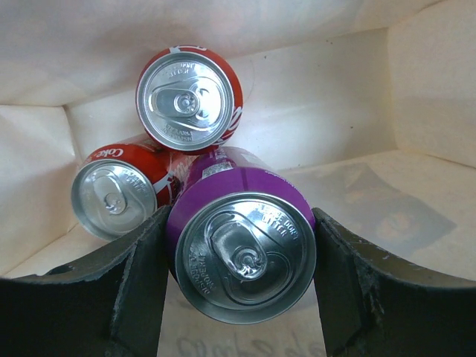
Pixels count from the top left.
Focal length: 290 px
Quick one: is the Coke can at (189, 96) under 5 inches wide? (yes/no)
yes
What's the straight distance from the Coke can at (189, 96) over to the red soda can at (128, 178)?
2.3 inches
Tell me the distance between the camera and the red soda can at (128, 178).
6.5 inches
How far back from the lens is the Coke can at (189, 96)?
6.3 inches
